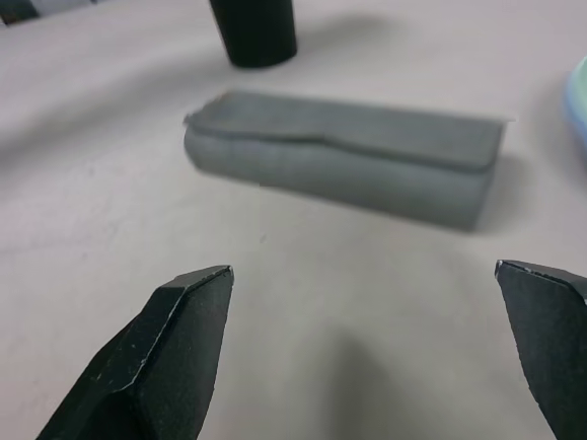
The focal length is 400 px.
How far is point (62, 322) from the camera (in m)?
0.16
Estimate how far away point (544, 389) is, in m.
0.08
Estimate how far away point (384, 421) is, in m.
0.12
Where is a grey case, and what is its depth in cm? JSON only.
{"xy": [413, 164], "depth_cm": 15.9}
